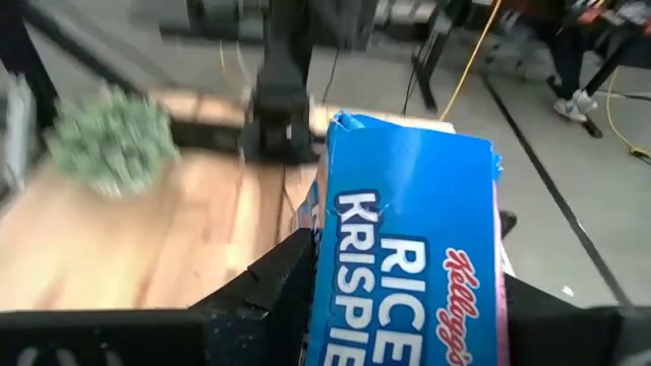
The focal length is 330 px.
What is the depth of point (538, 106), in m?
2.786
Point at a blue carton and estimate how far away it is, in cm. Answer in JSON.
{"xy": [397, 208], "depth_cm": 6.9}
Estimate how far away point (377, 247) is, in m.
0.067
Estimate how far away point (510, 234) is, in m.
1.755
